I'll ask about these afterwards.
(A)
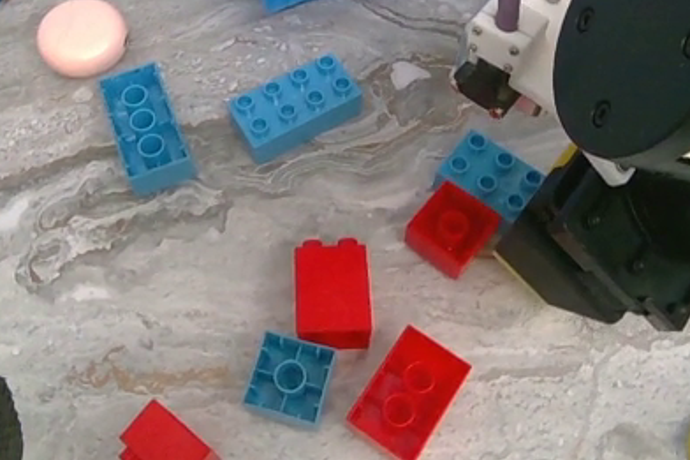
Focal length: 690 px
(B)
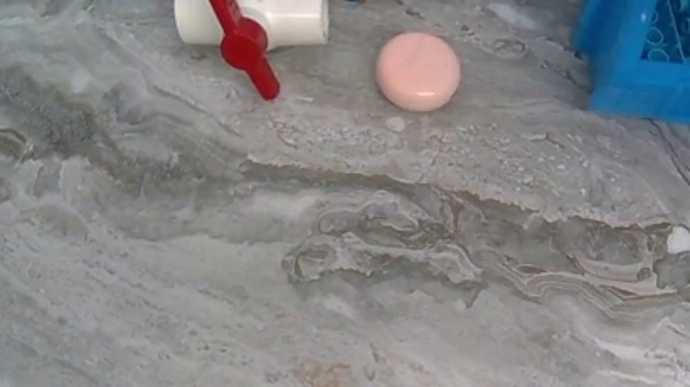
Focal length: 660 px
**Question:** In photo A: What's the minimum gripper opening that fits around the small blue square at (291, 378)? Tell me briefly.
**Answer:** Approximately 3.2 centimetres.

